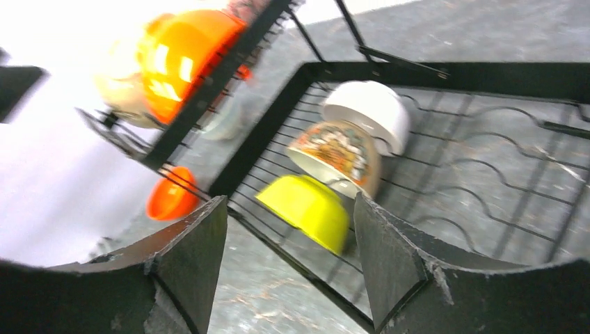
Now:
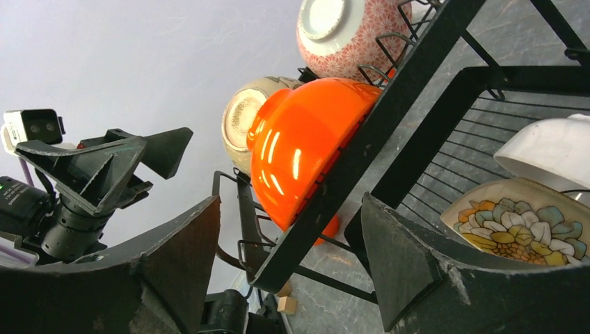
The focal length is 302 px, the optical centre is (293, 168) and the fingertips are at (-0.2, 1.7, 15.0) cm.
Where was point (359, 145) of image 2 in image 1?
[233, 53]
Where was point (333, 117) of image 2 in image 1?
[212, 30]
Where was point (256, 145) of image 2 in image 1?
[146, 59]
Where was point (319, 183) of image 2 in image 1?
[204, 77]
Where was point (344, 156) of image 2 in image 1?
[223, 60]
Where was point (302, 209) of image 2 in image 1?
[190, 96]
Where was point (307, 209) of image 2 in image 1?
[194, 95]
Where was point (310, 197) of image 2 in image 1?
[197, 86]
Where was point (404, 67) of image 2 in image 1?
[267, 8]
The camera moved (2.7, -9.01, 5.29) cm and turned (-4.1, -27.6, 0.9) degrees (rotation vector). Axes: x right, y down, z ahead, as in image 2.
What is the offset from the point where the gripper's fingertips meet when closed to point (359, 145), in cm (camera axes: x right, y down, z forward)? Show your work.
Match in image 1: (233, 53)
Lens distortion: small
Corrected for the turn = (233, 53) rotated by (4.1, 27.6, -0.9) degrees = (380, 24)
Parallax in y = 24 − 145 = -121 px
Pixels from centre = 24 − 168 = -144 px
Depth = (focal length × move down − pixels from centre × move ahead) ÷ parallax = (302 × (-9.01) − (-144) × 5.29) ÷ (-121) = (-2721.02 − (-761.76)) ÷ (-121) = -1959.26 ÷ (-121) = 16.2 cm
Right of the camera = (x − centre x) × depth ÷ focal length = (359 − 293) × 16.2 ÷ 302 = 3.5 cm
Down from the camera = (y − centre y) × depth ÷ focal length = (145 − 168) × 16.2 ÷ 302 = -1.2 cm
From the fingertips = (right, down, depth) − fingertips = (3.5, -1.2, 16.2) − (-0.2, 1.7, 15.0) = (3.7, -2.9, 1.2) cm
If I closed now, would that point be between the fingertips? no
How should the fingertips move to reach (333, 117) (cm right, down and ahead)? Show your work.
Match in image 1: (212, 30)
Lens distortion: small
Corrected for the turn = (212, 30) rotated by (4.1, 27.6, -0.9) degrees = (358, 5)
Parallax in y = 5 − 117 = -112 px
Pixels from centre = 5 − 168 = -163 px
Depth = (focal length × move down − pixels from centre × move ahead) ÷ parallax = (302 × (-9.01) − (-163) × 5.29) ÷ (-112) = (-2721.02 − (-862.27)) ÷ (-112) = -1858.75 ÷ (-112) = 16.6 cm
Right of the camera = (x − centre x) × depth ÷ focal length = (333 − 293) × 16.6 ÷ 302 = 2.2 cm
Down from the camera = (y − centre y) × depth ÷ focal length = (117 − 168) × 16.6 ÷ 302 = -2.8 cm
From the fingertips = (right, down, depth) − fingertips = (2.2, -2.8, 16.6) − (-0.2, 1.7, 15.0) = (2.4, -4.5, 1.6) cm
If I closed now, would that point be between the fingertips? no
